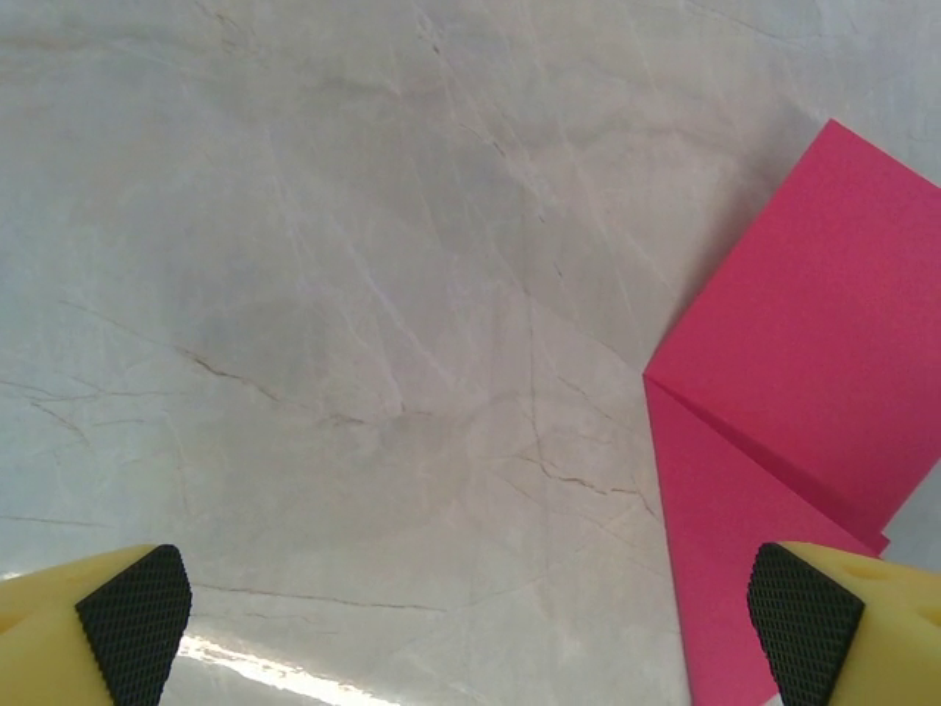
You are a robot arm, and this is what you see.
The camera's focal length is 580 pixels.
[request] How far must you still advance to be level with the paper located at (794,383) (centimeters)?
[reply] Something like 9.2 cm.
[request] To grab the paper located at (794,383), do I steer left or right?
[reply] From what I can see, right.
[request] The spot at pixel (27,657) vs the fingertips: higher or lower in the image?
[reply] In the image, the spot at pixel (27,657) appears lower than the fingertips.
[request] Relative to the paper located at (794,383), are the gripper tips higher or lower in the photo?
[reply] The gripper tips are lower in the photo.
